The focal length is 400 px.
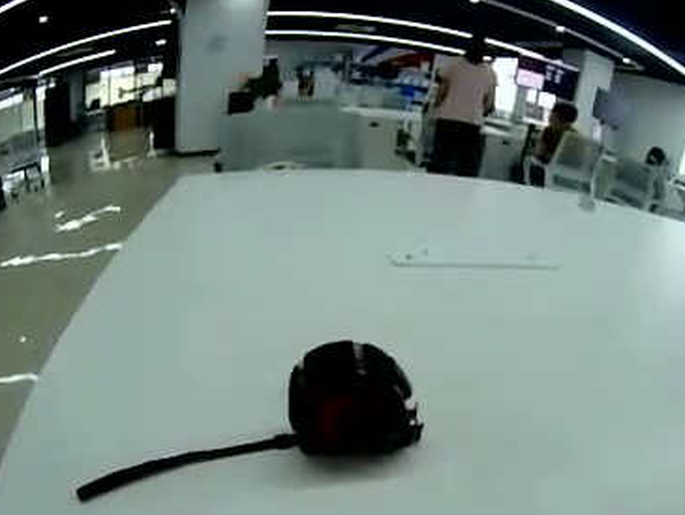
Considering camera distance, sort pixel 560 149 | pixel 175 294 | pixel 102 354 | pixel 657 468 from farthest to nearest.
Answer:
1. pixel 560 149
2. pixel 175 294
3. pixel 102 354
4. pixel 657 468

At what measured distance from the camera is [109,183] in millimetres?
4081

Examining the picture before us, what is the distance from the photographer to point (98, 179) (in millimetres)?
4151

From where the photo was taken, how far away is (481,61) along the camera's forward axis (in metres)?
2.876

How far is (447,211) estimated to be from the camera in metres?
0.849

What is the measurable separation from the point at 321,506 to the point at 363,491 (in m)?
0.033

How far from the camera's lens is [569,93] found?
3.518 metres

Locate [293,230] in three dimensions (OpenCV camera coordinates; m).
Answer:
(-0.085, -0.048, 0.689)

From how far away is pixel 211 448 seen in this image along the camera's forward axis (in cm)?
27.9

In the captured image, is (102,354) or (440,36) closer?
(102,354)

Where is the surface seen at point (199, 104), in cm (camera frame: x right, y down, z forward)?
(-210.9, -226.1, 523.6)

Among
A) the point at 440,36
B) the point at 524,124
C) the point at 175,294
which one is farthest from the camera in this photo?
the point at 440,36

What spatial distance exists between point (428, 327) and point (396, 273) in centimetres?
13.6

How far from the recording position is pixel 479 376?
36.5 cm

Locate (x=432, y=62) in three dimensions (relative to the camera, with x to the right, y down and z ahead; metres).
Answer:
(1.270, -3.196, 5.785)

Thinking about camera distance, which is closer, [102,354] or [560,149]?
[102,354]

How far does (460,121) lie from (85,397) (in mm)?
3247

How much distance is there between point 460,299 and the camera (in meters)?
0.503

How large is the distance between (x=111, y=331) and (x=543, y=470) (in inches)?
18.68

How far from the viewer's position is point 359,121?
123.5 centimetres

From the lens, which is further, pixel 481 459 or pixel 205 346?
pixel 205 346

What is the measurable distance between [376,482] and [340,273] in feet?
1.069

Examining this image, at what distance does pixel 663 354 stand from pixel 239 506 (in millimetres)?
554
